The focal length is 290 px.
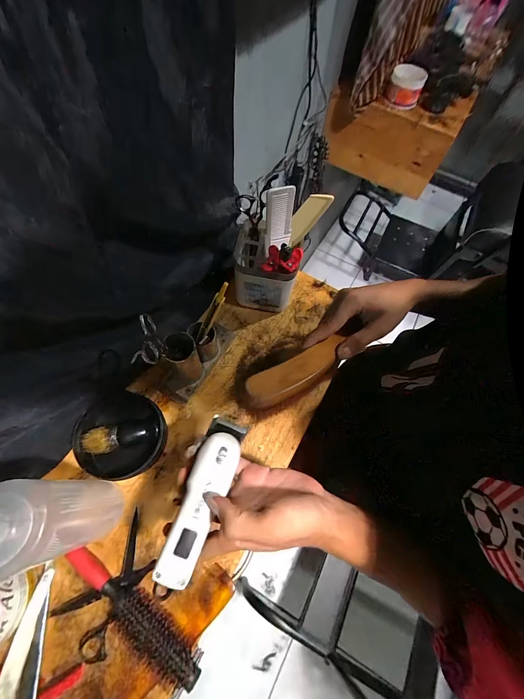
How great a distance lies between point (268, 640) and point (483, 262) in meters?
1.62

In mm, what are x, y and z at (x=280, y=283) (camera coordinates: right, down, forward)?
(25, -91, 394)

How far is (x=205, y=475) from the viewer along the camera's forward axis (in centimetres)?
24.7

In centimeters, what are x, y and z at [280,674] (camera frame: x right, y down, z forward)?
(6.2, 109.3, 97.3)

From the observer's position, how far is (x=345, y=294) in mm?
335

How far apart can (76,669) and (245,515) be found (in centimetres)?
26.3

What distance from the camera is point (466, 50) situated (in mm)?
959

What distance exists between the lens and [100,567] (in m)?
0.31

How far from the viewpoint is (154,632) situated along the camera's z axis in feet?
0.92

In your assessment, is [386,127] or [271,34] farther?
[386,127]

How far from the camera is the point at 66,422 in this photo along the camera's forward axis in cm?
33.0

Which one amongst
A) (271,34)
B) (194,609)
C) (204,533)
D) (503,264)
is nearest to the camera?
(204,533)

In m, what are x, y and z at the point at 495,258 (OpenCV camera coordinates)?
(0.918, -0.357, 1.136)

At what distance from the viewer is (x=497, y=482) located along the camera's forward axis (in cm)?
19.2

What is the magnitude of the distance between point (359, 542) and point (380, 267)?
1.64 meters

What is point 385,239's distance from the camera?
1626 millimetres

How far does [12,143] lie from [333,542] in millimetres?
365

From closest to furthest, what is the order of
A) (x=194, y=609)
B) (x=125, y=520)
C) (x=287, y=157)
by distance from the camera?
(x=194, y=609) → (x=125, y=520) → (x=287, y=157)

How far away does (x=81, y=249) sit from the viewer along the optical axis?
0.26 meters

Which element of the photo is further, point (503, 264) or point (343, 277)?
point (343, 277)

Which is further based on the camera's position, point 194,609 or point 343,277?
point 343,277

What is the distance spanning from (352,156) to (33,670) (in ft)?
3.77

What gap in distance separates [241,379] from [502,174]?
67.24 inches
